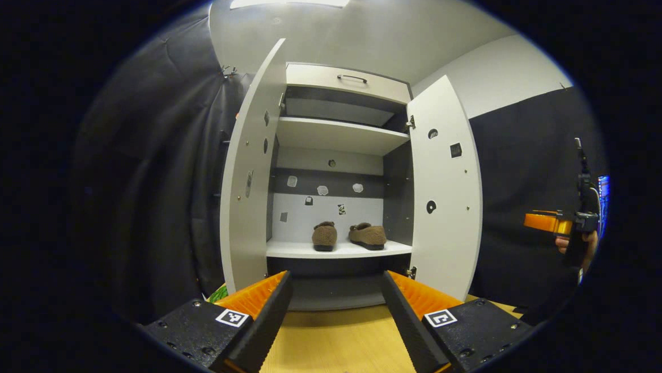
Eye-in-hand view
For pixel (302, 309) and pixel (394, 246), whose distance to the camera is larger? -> pixel (394, 246)
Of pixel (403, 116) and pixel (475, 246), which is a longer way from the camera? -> pixel (403, 116)
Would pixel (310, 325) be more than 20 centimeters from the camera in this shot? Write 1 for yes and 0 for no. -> 1
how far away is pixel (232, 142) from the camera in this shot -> 22.5 centimeters
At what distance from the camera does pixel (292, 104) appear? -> 67.7 centimeters
